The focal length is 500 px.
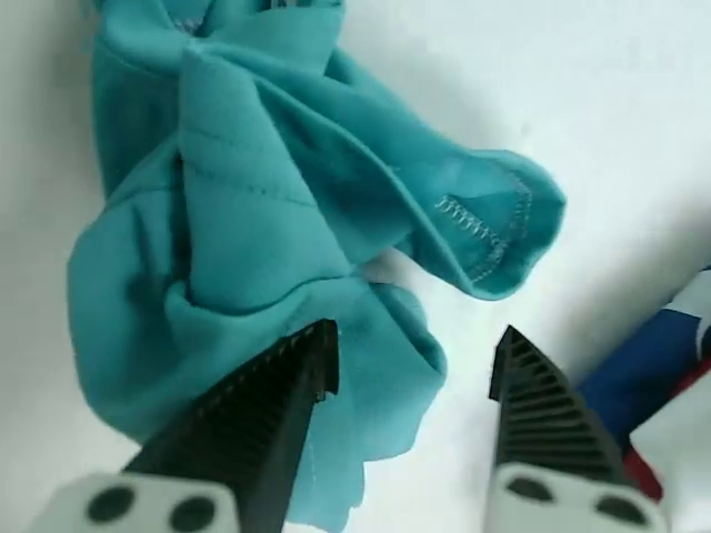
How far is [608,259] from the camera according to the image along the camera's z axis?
19.4 centimetres

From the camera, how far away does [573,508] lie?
0.071 meters

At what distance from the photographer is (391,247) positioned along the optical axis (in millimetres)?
164

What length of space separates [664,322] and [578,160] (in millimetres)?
68

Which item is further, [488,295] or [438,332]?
[438,332]

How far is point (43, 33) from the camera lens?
6.17 inches

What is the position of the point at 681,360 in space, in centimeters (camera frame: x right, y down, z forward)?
(11.4, 3.4, 18.2)

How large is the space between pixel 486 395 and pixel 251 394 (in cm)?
11.8

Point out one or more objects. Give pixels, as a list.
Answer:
- teal folds (246,255)

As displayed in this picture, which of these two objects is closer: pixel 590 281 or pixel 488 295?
pixel 488 295

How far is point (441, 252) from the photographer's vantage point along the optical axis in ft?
0.516

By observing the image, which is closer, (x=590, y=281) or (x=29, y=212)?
(x=29, y=212)

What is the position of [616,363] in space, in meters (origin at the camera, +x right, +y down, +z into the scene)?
(0.093, 0.036, 0.189)

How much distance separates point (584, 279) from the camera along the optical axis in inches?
7.62

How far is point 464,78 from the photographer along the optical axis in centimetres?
17.7

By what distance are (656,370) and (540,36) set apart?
0.418 ft

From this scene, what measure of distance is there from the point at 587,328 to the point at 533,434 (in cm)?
12.2

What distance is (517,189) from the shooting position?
164mm
